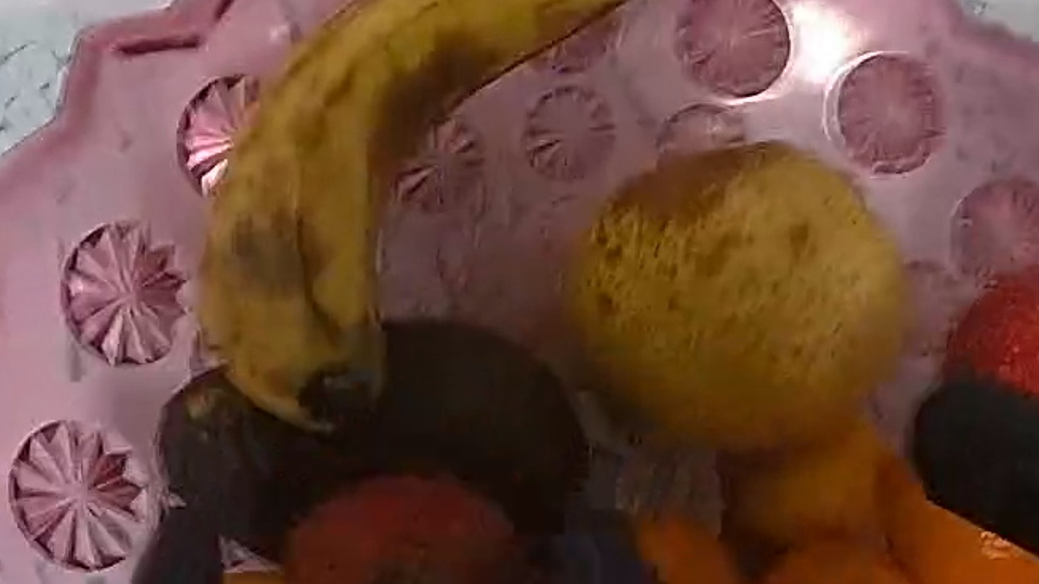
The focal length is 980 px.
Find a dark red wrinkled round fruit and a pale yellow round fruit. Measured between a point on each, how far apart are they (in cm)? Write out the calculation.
Dark red wrinkled round fruit: pixel (400, 572), depth: about 10.0 cm
Pale yellow round fruit: pixel (735, 292), depth: about 16.5 cm
Offset across the image: about 6.7 cm
Depth offset = 16.5 - 10.0 = 6.5 cm
Distance = sqrt(offset across the image^2 + depth offset^2) = sqrt(6.7^2 + 6.5^2) = 9.3 cm
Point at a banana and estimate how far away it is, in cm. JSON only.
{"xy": [400, 54], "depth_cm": 18.3}
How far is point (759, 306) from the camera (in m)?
0.163
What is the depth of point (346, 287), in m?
0.145
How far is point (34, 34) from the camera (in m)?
0.284
